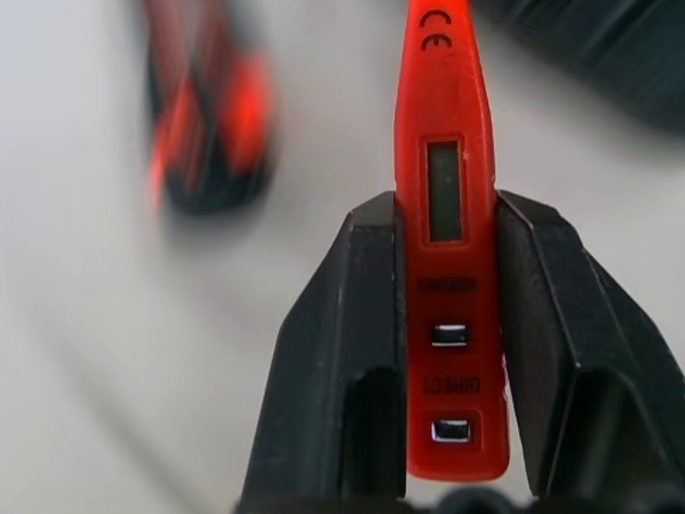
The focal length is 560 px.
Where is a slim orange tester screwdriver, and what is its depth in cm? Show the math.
Position in the image: (446, 189)
Endpoints: (396, 163), (492, 159)
Span in pixels = sqrt((492 - 396)^2 + (163 - 159)^2) = 96 px
True span: about 1.5 cm
Distance from the camera = focal length * true span / span in pixels = 560 * 1.5 / 96 = 8.8 cm
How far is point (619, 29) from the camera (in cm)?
15.7
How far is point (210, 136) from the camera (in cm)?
15.3
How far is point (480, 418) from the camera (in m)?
0.085
